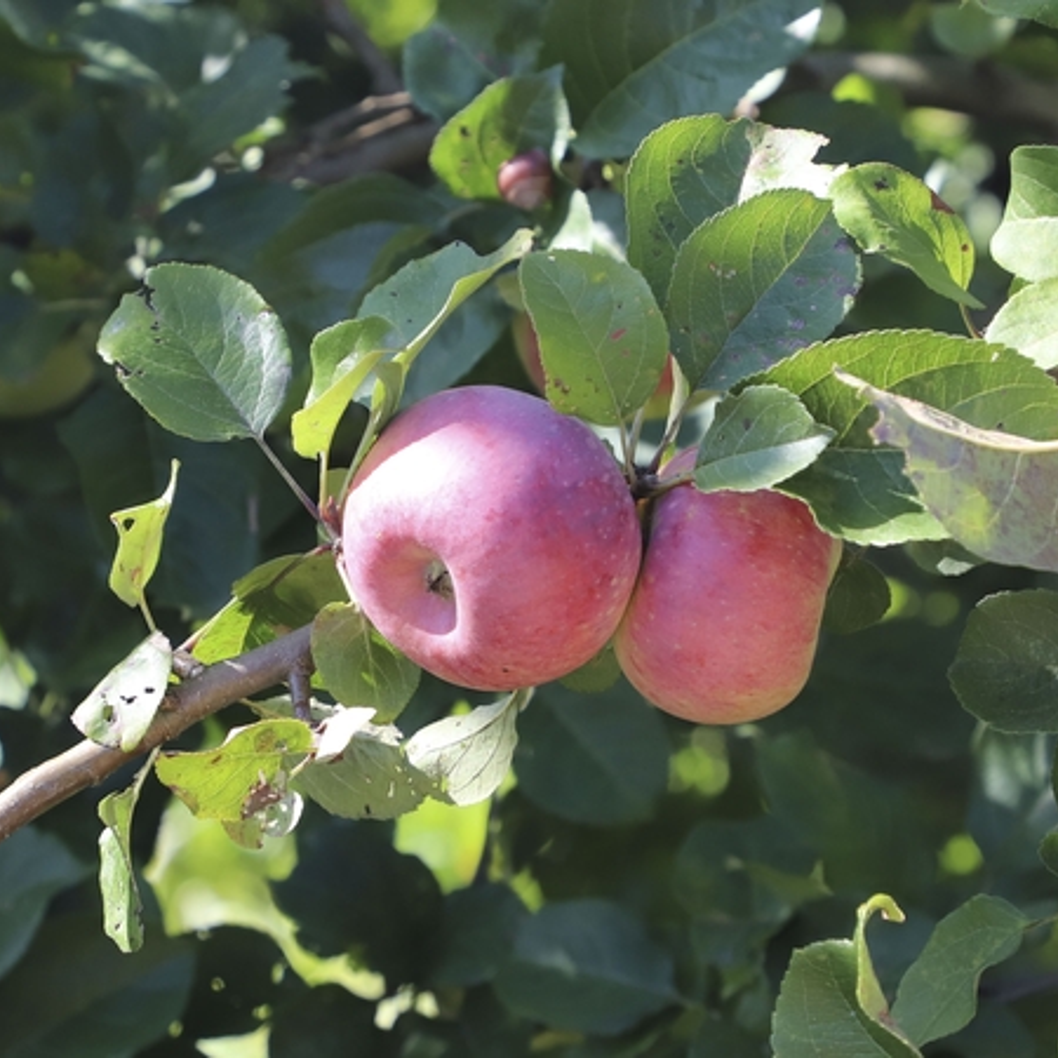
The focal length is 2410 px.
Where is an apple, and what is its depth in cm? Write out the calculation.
Location: (490, 539)
Edges: (396, 419), (586, 659)
Size in pixels = √((586 - 396)² + (659 - 419)²) = 306 px
True size ≈ 7.8 cm
Depth = focal length · true size / size in pixels = 2410 · 7.8 / 306 = 61.4 cm
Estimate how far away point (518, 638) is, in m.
0.609
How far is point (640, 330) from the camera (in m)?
0.627
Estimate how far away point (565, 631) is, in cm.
61.4
